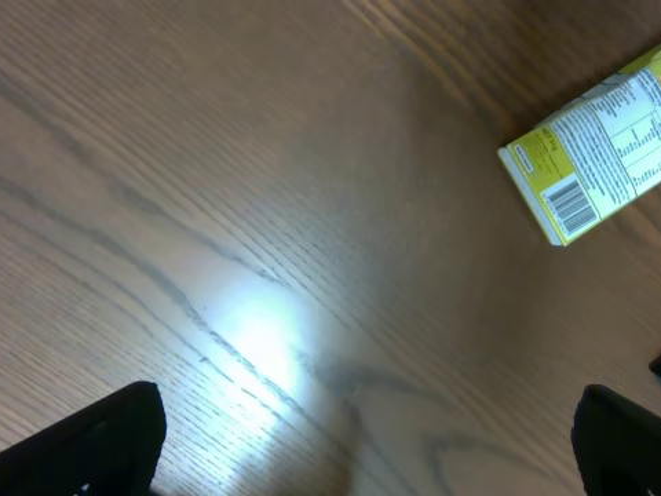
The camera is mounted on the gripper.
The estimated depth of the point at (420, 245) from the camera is 32.5 centimetres.
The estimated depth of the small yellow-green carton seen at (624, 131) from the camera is 27.3 centimetres.
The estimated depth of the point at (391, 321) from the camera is 33.3 centimetres.
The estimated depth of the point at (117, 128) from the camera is 32.9 centimetres.
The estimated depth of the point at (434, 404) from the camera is 33.9 centimetres.
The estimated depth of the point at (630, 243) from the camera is 31.4 centimetres.
